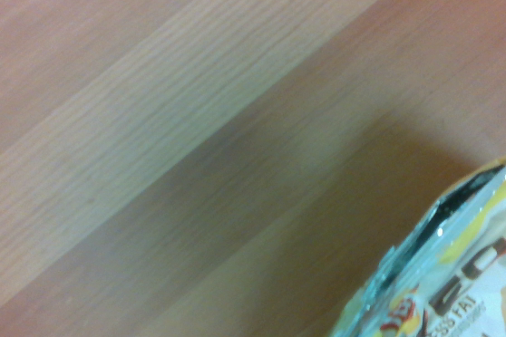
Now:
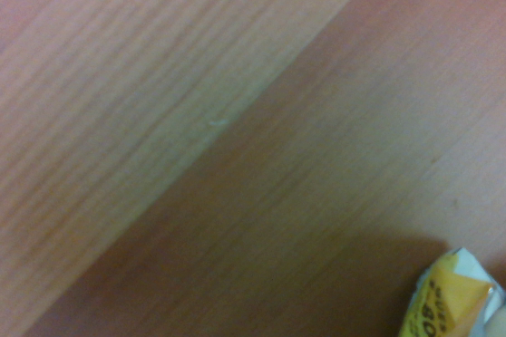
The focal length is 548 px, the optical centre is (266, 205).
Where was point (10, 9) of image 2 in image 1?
out of view
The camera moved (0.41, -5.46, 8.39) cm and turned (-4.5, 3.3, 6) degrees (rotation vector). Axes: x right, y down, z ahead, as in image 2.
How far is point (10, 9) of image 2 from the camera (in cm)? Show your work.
Same point in image 1: out of view, so can't triangulate
Depth ≈ 10.3 cm
